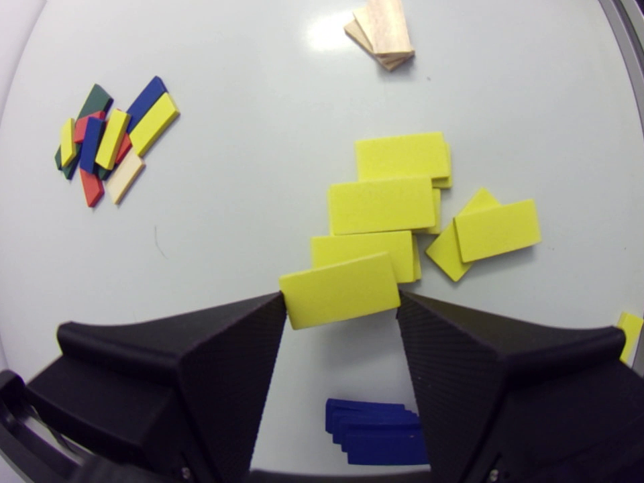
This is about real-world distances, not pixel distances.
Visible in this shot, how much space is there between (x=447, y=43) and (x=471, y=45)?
1.4cm

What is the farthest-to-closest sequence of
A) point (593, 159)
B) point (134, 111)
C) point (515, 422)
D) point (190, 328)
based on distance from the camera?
1. point (134, 111)
2. point (593, 159)
3. point (190, 328)
4. point (515, 422)

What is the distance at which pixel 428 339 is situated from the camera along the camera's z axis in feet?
0.320

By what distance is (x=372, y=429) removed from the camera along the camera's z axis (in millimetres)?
123

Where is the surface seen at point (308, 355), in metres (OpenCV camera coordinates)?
(-0.008, 0.061, 0.155)

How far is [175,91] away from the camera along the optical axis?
171 mm

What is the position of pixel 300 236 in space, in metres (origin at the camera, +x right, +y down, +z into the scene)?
(-0.011, -0.002, 0.153)

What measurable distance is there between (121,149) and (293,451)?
0.233 meters

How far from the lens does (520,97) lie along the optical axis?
12.2 cm

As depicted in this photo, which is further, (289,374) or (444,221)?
(289,374)

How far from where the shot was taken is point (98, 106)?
0.187m

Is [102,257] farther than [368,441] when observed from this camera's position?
Yes

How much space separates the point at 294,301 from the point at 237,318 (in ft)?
0.169

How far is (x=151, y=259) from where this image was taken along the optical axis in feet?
0.585

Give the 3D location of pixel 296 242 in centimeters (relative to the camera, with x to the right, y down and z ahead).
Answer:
(-1.3, 0.1, 15.3)

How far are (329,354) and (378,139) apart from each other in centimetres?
11.0

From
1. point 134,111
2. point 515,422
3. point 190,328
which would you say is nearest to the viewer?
point 515,422

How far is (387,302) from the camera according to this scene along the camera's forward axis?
0.133 m

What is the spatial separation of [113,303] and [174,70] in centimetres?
17.7

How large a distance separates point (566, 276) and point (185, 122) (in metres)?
0.238

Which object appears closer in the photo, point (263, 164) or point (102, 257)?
point (263, 164)

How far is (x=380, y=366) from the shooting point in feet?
0.479

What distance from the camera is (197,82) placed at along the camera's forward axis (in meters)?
0.166
